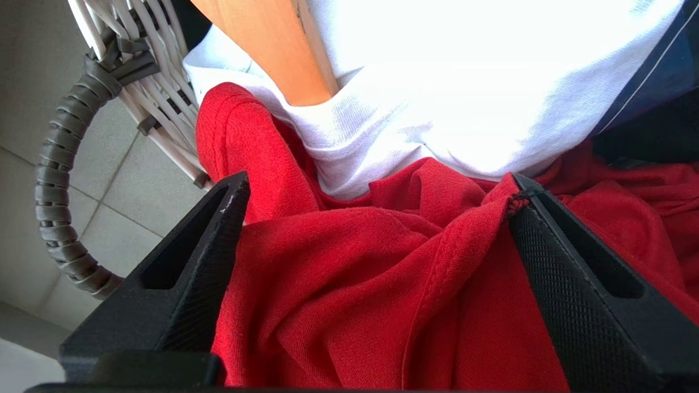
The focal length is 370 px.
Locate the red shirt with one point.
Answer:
[345,286]

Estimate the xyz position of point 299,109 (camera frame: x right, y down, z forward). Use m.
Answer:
(-0.020, -0.035, 0.150)

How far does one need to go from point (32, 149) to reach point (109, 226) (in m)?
0.184

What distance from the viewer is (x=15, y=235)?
2.483 feet

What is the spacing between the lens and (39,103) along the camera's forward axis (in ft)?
1.853

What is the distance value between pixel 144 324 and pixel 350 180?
105 mm

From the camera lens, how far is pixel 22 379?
91.1 centimetres

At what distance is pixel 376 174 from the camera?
0.512 ft

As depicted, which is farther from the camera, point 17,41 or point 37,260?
point 37,260

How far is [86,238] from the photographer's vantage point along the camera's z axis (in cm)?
75.1

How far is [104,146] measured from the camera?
606 millimetres

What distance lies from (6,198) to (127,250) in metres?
0.226

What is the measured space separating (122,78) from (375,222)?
5.35 inches

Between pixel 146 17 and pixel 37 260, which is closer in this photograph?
pixel 146 17

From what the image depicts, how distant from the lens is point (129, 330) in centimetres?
6.6

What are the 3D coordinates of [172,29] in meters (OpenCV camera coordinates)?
(-0.088, -0.083, 0.185)

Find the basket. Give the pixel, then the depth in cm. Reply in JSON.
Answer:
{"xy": [152, 98], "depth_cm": 18.0}

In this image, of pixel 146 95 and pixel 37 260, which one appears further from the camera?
pixel 37 260

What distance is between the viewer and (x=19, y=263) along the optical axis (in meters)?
0.814
